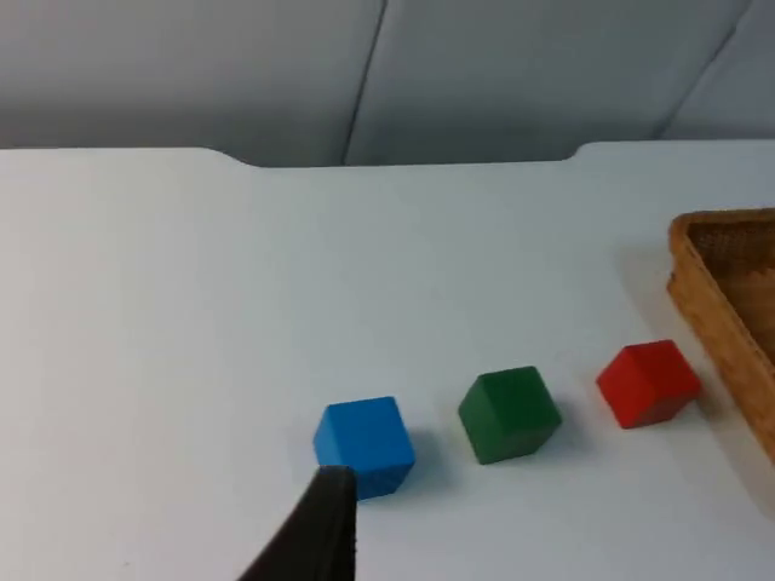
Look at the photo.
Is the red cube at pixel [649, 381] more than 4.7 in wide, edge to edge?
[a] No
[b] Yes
a
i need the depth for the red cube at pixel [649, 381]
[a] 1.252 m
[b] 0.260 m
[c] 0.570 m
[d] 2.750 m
c
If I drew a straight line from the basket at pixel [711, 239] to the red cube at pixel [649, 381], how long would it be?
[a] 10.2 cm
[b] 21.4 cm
b
